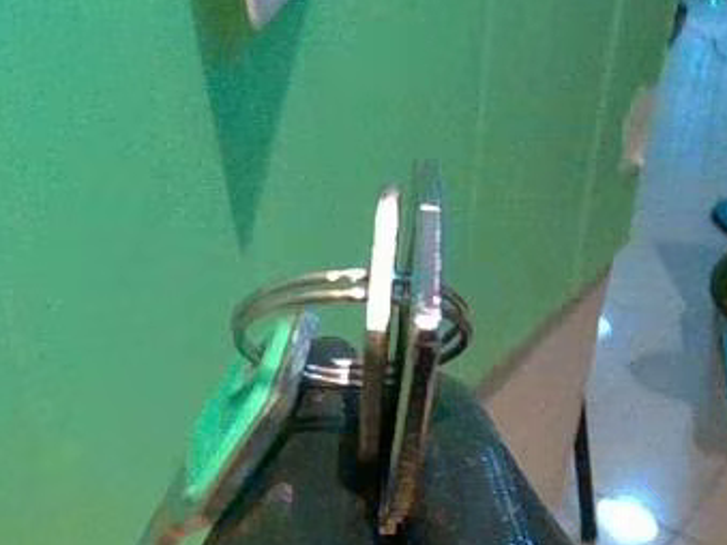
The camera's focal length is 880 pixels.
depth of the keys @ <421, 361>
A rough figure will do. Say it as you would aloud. seven centimetres
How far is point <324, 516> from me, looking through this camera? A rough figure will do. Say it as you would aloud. seven centimetres
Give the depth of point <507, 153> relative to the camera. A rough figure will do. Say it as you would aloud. thirty-nine centimetres
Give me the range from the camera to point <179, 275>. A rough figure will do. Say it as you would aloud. twenty-four centimetres
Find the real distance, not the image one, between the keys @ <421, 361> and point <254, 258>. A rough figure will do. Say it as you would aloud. twenty centimetres
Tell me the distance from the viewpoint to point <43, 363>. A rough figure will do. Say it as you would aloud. twenty-one centimetres
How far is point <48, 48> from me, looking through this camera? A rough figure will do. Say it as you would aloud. nineteen centimetres
